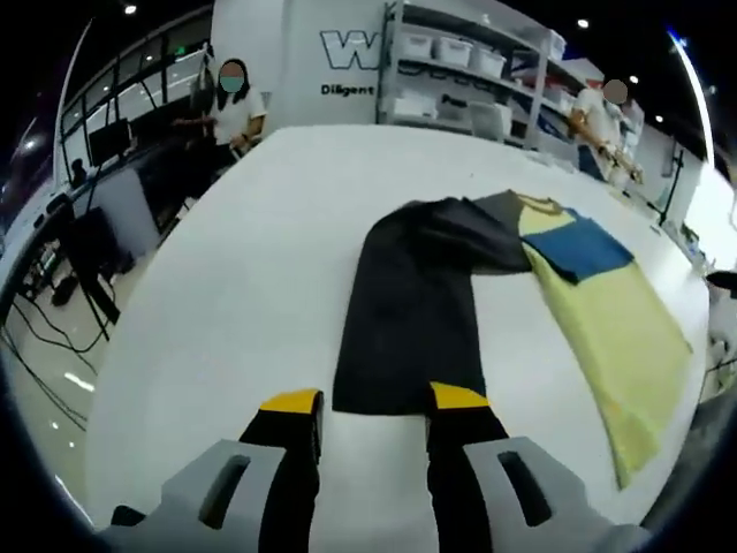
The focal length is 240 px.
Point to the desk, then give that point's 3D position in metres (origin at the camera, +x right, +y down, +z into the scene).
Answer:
(230,288), at (-0.118, 0.010, 0.178)

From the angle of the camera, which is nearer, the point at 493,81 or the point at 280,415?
the point at 280,415

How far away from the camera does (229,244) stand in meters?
0.221

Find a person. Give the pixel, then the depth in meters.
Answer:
[236, 104], 1.158 meters

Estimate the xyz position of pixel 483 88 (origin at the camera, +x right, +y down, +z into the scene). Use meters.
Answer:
(1.263, -2.173, 1.994)

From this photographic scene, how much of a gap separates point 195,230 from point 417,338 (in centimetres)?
28.0

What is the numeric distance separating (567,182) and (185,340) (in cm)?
101.1

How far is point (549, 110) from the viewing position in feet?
6.722

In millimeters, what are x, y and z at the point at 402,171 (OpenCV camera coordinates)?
(50, -185, 402)

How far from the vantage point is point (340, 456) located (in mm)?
99

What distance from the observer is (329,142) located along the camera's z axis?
56.2cm

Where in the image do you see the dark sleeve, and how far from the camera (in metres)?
(409, 311), 0.165 metres

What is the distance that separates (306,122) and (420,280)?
253.0 centimetres

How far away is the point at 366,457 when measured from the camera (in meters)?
0.100

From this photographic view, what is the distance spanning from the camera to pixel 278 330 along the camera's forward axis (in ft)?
0.507

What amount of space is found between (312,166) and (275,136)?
420mm

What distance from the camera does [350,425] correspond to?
0.369 ft

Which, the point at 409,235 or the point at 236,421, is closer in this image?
the point at 236,421

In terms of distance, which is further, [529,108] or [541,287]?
[529,108]

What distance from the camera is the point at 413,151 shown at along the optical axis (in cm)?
52.3

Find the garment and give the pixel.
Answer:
(599, 311)
